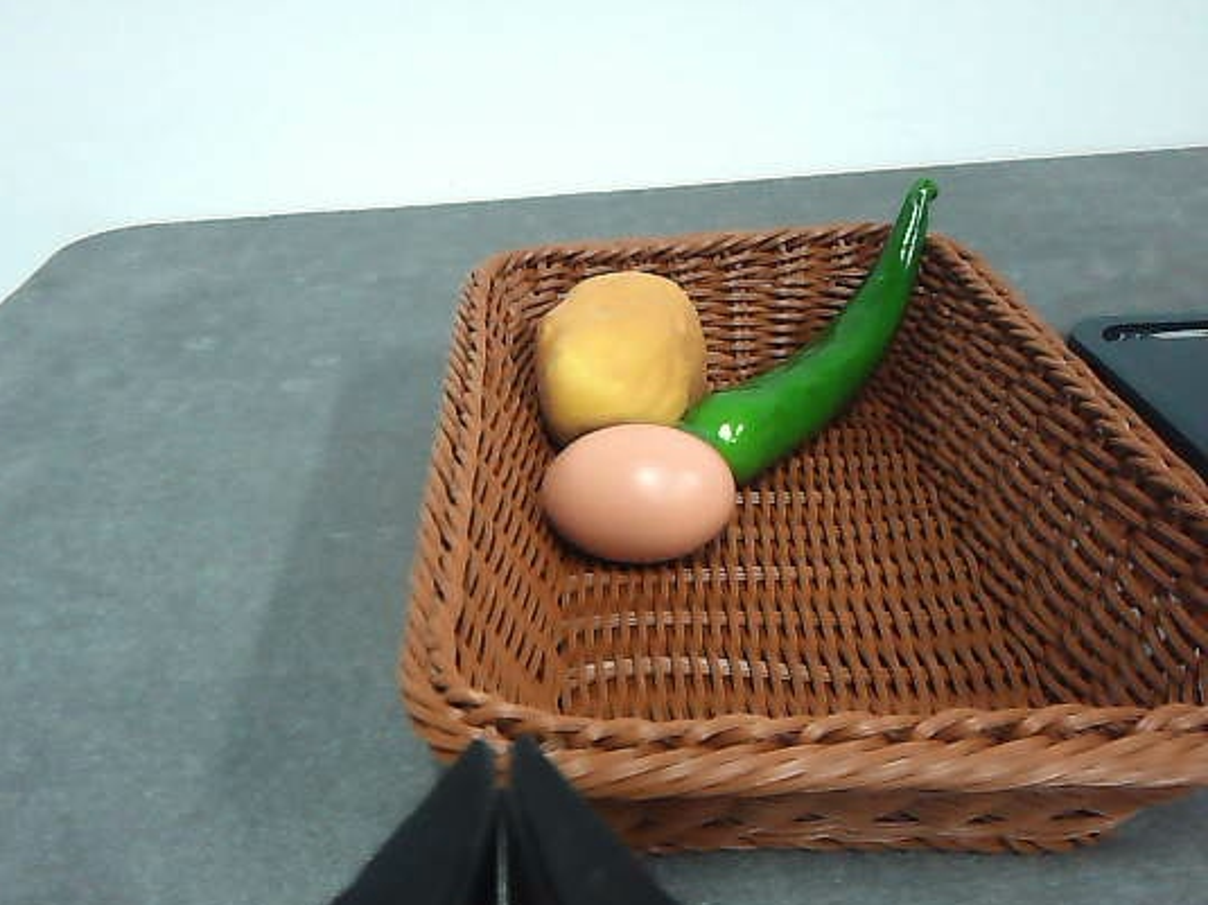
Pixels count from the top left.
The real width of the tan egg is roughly 4.3 centimeters.
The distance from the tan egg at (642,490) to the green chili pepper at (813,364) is 10.8 centimeters.
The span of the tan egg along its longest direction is 6.0 centimeters.
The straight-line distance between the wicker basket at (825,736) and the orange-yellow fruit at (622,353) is 18.0 centimeters.
